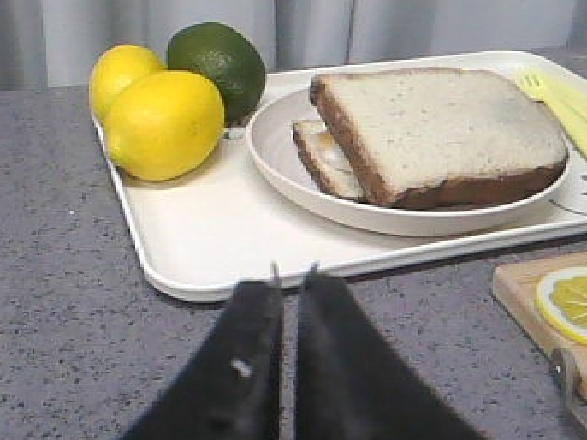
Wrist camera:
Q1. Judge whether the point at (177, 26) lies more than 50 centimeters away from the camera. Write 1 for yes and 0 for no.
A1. 1

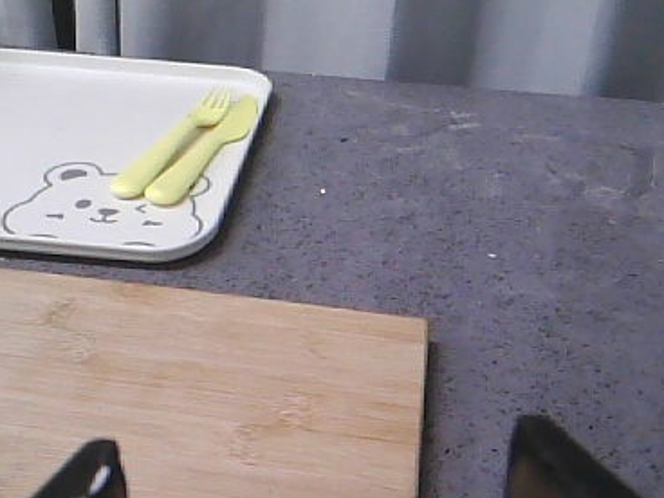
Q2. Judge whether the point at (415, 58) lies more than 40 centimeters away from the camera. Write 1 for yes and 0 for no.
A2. 1

